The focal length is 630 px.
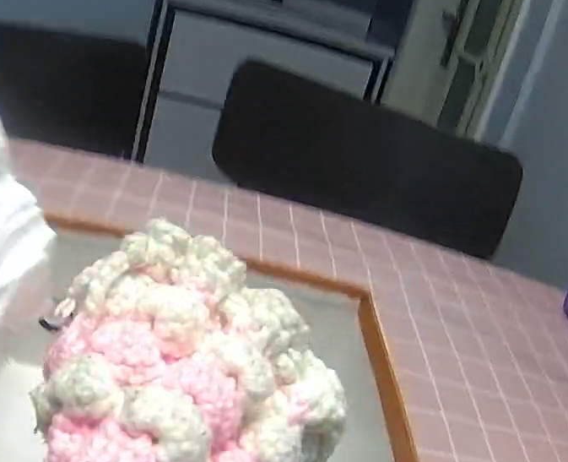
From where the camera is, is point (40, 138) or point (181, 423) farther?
point (40, 138)

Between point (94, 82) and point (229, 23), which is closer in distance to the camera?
point (94, 82)

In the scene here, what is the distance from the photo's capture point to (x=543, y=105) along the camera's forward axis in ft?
3.60

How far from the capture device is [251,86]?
811 millimetres

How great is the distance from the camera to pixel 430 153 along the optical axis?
2.675 feet

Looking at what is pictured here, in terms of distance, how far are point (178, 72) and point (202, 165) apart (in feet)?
1.09

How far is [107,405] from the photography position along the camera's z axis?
119mm

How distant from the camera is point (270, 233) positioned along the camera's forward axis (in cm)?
65.2

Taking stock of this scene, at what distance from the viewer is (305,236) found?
0.67 m

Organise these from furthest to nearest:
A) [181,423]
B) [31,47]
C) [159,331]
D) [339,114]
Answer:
[339,114] > [31,47] > [159,331] > [181,423]

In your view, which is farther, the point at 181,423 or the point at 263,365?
the point at 263,365

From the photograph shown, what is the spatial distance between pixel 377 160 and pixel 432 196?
0.09 metres

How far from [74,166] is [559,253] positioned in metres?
0.73

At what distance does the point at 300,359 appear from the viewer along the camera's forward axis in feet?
0.55

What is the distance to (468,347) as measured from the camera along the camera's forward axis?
579 mm

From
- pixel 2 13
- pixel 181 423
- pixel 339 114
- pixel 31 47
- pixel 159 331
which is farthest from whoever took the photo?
pixel 2 13

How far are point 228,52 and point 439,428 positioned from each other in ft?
5.69

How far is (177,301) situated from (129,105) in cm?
63.9

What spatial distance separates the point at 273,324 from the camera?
163mm

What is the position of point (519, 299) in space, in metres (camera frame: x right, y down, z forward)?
(0.284, 0.071, 0.722)

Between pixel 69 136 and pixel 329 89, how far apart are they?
334 mm

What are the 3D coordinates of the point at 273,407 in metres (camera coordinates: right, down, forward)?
(-0.002, 0.042, 0.147)

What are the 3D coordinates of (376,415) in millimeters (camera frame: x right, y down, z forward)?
(47, 87, 297)
